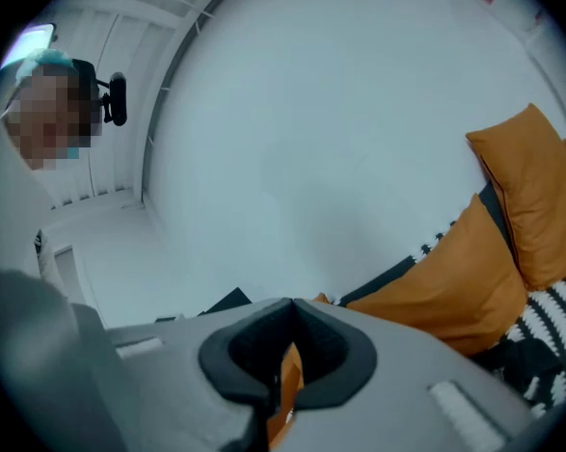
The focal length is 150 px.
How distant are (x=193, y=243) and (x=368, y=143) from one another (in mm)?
1408

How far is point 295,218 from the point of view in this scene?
0.64m

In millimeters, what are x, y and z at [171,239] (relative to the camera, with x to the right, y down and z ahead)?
(-1338, 156, 1509)

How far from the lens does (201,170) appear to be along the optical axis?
0.89 meters

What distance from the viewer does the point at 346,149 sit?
46.3 cm

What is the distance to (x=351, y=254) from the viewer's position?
55.4 cm

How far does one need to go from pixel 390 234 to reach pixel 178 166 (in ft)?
4.89

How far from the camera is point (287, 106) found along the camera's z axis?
1.685ft

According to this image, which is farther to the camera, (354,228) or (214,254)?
(214,254)

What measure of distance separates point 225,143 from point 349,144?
648mm

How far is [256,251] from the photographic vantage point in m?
0.81

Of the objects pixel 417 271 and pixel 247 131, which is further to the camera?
pixel 247 131

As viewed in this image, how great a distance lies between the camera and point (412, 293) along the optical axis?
29.9cm

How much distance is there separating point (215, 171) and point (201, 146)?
23.9cm

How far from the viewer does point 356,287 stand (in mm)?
575

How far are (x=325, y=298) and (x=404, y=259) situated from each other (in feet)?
1.22

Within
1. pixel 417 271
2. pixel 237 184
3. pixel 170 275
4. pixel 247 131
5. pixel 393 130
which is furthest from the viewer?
pixel 170 275

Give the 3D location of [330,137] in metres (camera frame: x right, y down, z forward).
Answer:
(0.172, -0.332, 0.477)

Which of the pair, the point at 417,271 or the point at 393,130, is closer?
the point at 417,271

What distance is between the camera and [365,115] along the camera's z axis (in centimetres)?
39.1

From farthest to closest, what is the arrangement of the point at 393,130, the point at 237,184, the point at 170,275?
the point at 170,275 → the point at 237,184 → the point at 393,130

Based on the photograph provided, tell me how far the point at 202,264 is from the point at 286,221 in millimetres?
985

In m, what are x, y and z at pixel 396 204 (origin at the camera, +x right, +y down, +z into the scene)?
(0.397, -0.076, 0.424)
